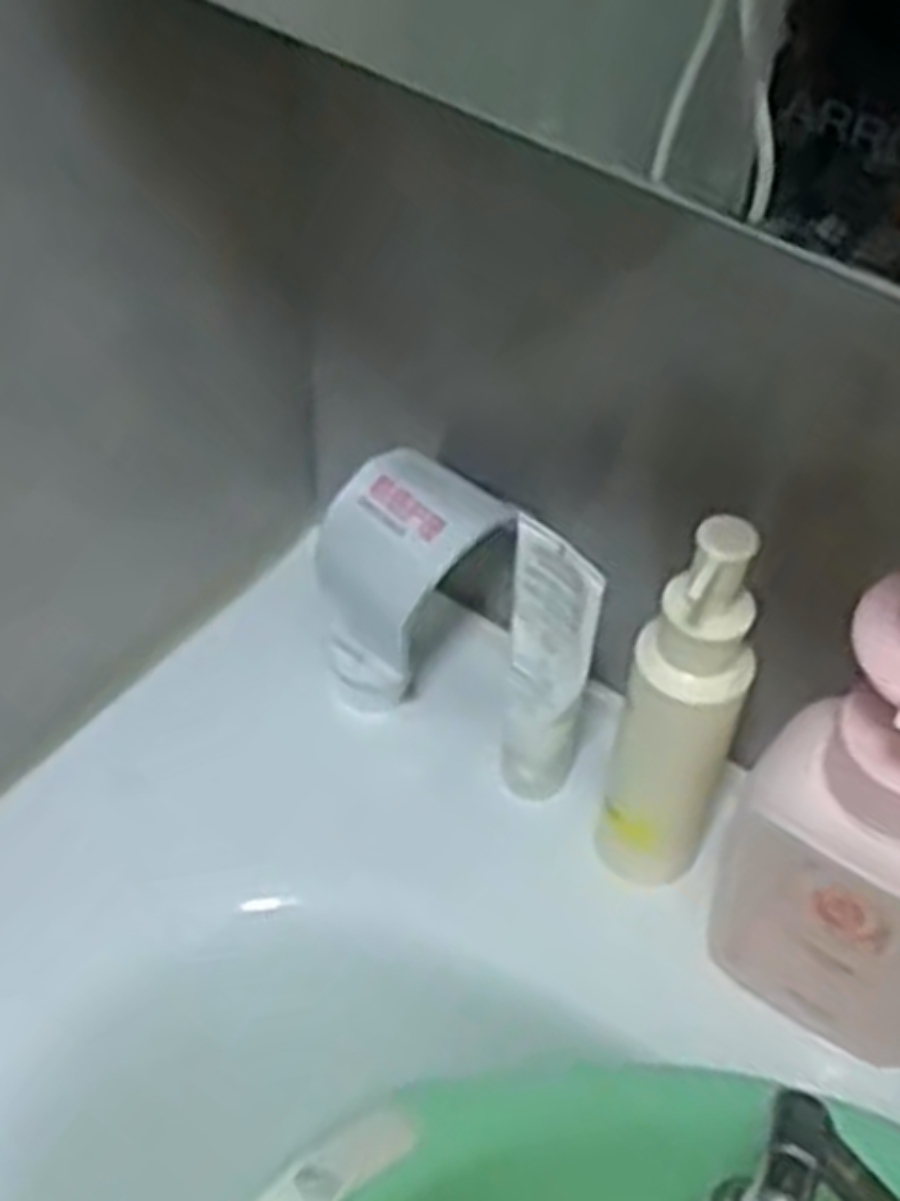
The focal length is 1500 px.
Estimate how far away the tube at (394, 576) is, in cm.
63.4
